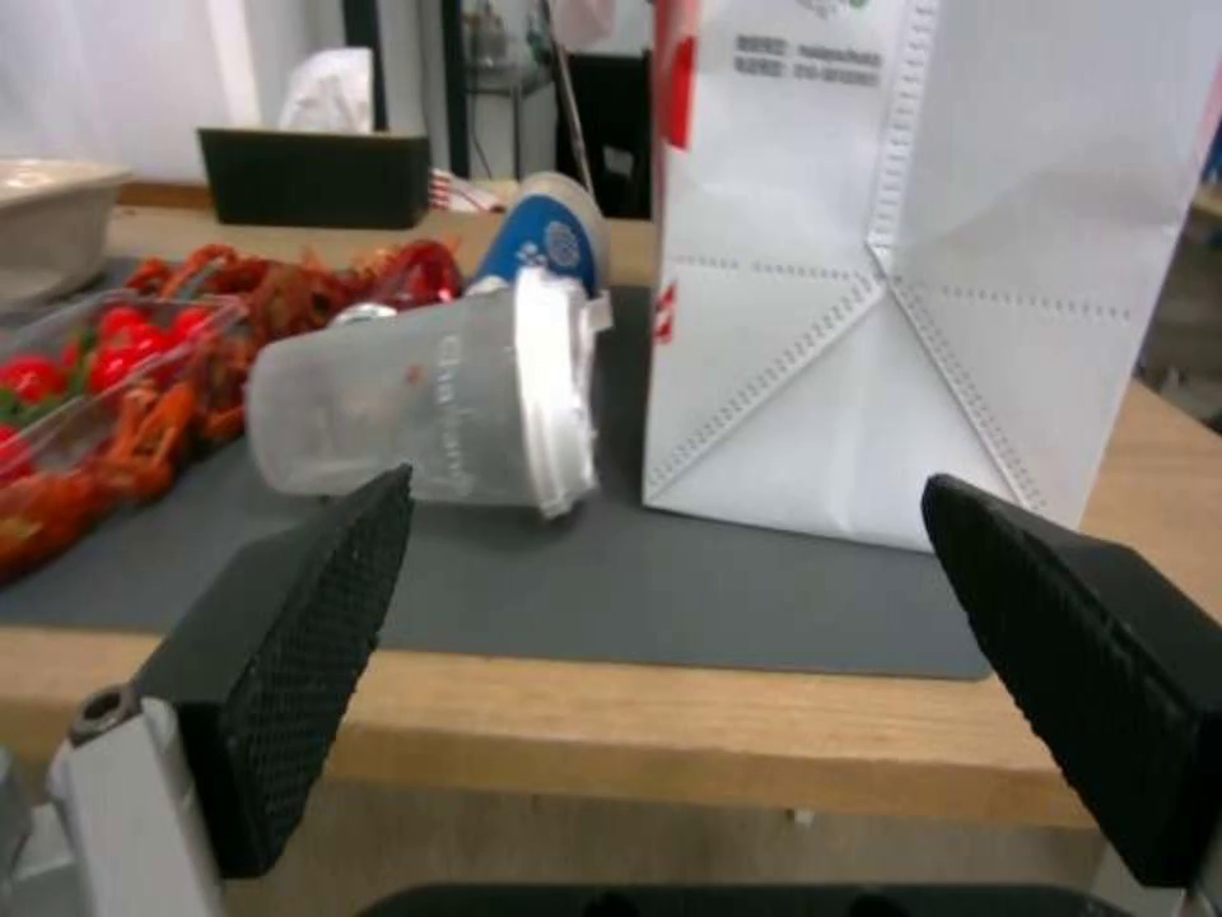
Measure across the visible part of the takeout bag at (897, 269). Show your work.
Real size ≈ 19.4 cm
Opposite edges: (659, 262), (1164, 278)
Apparent size = √((1164 − 659)² + (278 − 262)²) = 505 px
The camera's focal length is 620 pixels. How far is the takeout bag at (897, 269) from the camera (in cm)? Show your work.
Distance = focal length × real size ÷ apparent size = 620 × 19.4 ÷ 505 = 23.8 cm
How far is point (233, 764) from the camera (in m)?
0.068
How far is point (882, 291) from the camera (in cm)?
26.1
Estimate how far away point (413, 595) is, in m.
0.265
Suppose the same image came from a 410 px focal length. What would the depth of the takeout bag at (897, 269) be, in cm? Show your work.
Distance = focal length × real size ÷ apparent size = 410 × 19.4 ÷ 505 = 15.8 cm
